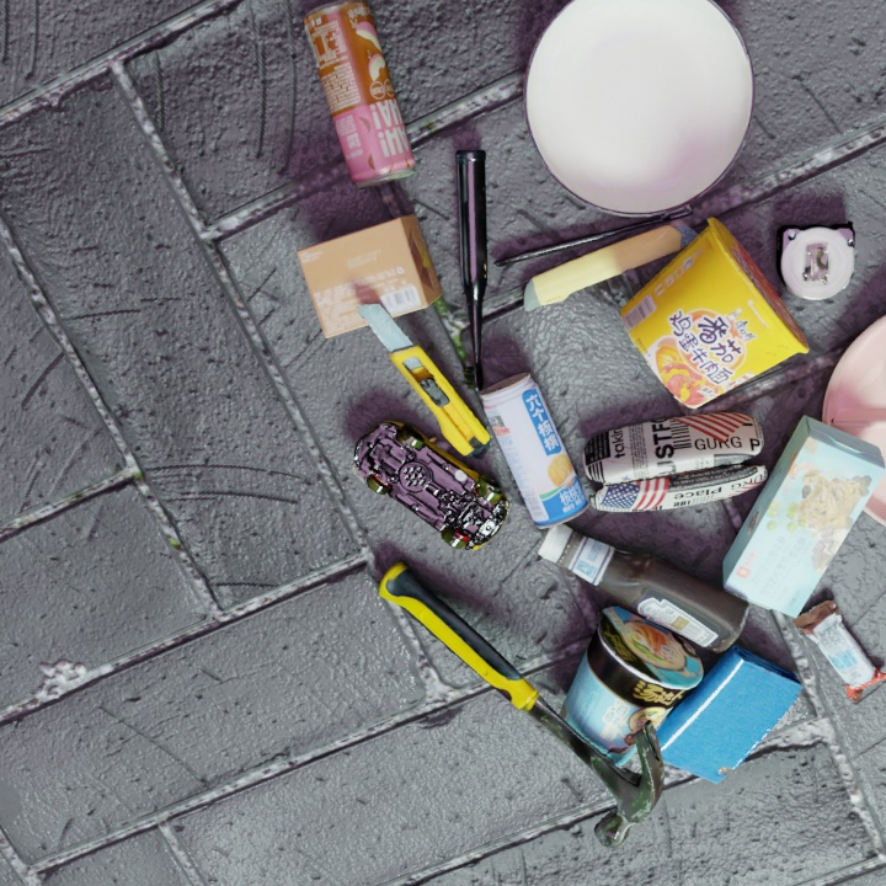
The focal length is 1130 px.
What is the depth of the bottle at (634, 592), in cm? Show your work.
Opposite edges: (545, 536), (741, 634)
Real size parallel to the image plane ≈ 20.2 cm
Size in pixels = √((741 − 545)² + (634 − 536)²) = 219 px
Distance = focal length × real size ÷ size in pixels = 1130 × 20.2 ÷ 219 = 104.2 cm
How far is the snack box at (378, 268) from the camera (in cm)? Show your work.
Opposite edges: (310, 296), (429, 256)
Real size parallel to the image plane ≈ 10.8 cm
Size in pixels = √((429 − 310)² + (296 − 256)²) = 126 px
Distance = focal length × real size ÷ size in pixels = 1130 × 10.8 ÷ 126 = 96.9 cm
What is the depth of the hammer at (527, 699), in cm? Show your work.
Opposite edges: (402, 562), (636, 823)
Real size parallel to the image plane ≈ 32.1 cm
Size in pixels = √((636 − 402)² + (823 − 562)²) = 351 px
Distance = focal length × real size ÷ size in pixels = 1130 × 32.1 ÷ 351 = 103.3 cm
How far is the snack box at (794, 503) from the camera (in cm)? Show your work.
Opposite edges: (849, 433), (753, 604)
Real size parallel to the image plane ≈ 17.5 cm
Size in pixels = √((849 − 753)² + (604 − 433)²) = 196 px
Distance = focal length × real size ÷ size in pixels = 1130 × 17.5 ÷ 196 = 100.9 cm
